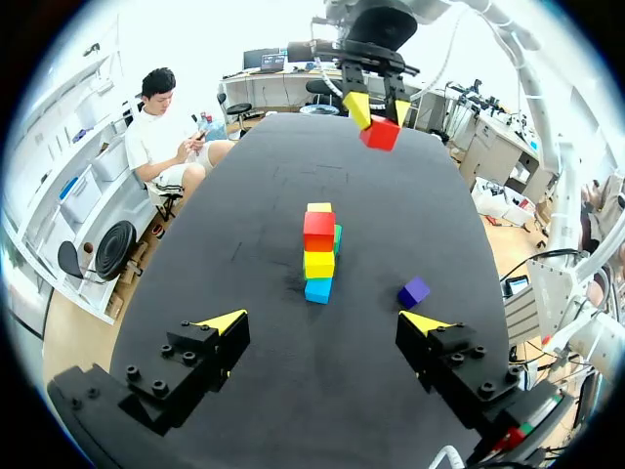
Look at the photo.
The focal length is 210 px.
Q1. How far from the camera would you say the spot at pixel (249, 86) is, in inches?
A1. 95.3 in.

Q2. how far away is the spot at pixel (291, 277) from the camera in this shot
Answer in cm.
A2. 29.7 cm.

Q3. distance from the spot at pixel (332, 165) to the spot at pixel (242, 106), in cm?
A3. 220.0 cm.

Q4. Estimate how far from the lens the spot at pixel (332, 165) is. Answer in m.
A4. 0.471 m.

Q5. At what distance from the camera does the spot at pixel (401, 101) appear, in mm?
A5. 183 mm.

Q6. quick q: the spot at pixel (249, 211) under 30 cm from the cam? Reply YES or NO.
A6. NO.

